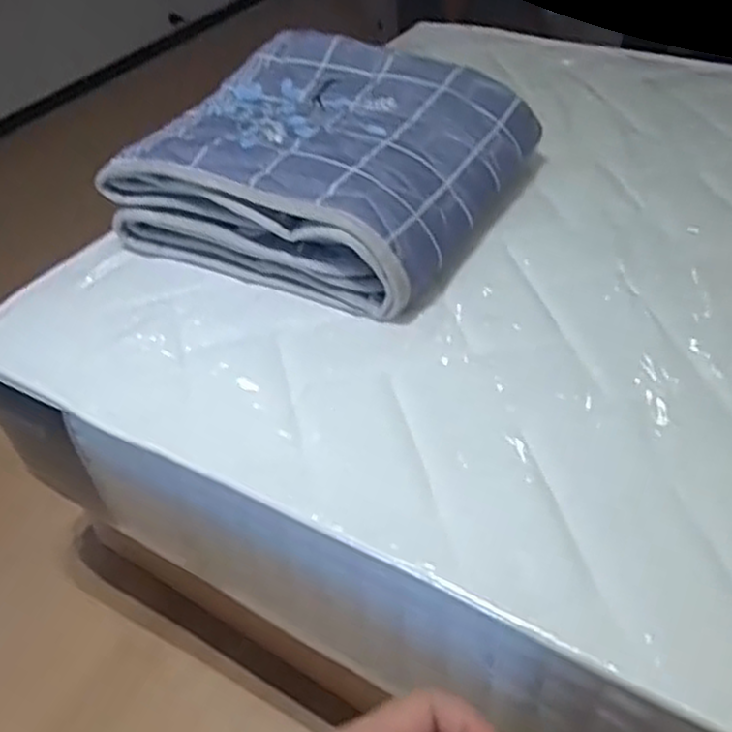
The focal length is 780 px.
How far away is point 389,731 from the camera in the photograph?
29.8 cm

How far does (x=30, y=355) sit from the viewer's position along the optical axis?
3.131ft

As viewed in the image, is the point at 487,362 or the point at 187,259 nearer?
the point at 487,362

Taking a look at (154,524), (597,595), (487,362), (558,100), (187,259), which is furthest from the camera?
(558,100)

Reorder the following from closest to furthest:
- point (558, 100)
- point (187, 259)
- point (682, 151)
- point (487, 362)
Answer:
point (487, 362), point (187, 259), point (682, 151), point (558, 100)

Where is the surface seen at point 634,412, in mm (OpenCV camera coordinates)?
(277, 48, 798)

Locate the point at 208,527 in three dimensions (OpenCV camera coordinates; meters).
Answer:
(-0.179, 0.184, 0.884)

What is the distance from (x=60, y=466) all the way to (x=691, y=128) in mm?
1098

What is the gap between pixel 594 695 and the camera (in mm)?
643

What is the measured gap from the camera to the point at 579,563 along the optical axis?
69.4 cm

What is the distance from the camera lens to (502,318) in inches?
36.81

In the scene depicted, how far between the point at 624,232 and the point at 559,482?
0.454 meters

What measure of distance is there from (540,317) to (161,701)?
30.39 inches

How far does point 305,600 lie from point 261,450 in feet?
0.575

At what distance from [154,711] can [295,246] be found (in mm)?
702

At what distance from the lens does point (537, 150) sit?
1225mm

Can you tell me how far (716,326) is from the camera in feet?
2.959

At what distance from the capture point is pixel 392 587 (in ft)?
2.436

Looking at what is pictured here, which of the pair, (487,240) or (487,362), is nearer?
(487,362)

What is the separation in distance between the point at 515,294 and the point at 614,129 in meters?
0.500

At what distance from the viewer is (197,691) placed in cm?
112.6

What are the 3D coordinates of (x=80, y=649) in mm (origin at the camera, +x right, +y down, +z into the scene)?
(-459, 455, 1247)

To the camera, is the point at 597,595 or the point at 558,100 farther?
the point at 558,100
